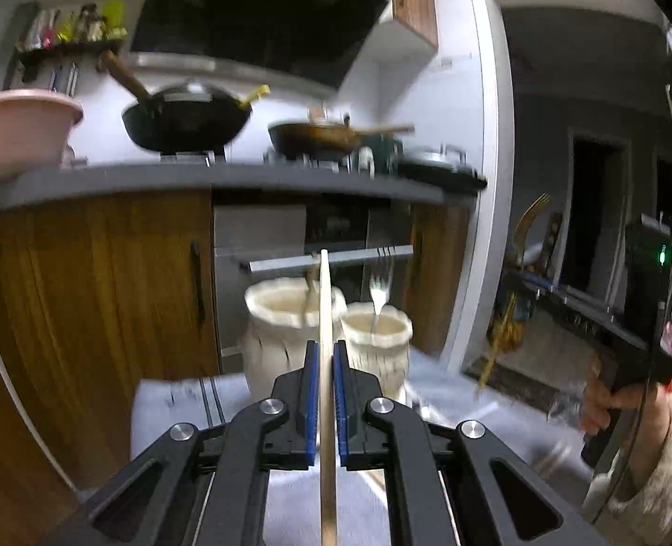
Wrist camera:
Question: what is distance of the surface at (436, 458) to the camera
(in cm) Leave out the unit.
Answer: 6.4

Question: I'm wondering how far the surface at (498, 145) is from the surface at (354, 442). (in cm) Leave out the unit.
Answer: 125.0

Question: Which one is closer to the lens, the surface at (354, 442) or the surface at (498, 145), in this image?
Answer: surface at (354, 442)

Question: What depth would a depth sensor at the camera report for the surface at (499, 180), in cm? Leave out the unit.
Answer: 101.6

